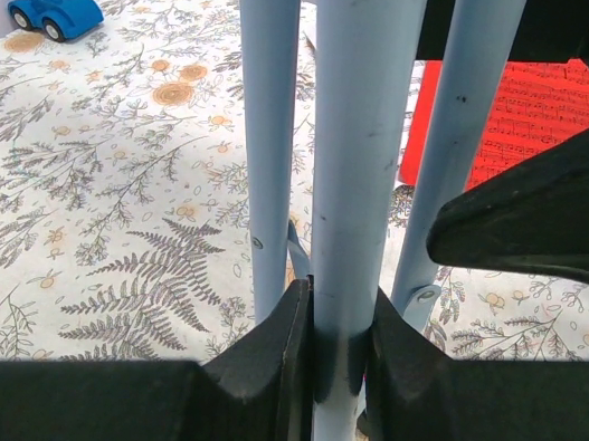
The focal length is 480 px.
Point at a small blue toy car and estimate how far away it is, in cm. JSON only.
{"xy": [56, 10], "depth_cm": 51.7}
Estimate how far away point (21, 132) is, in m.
0.434
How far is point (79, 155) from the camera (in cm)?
41.8
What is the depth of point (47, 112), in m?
0.454
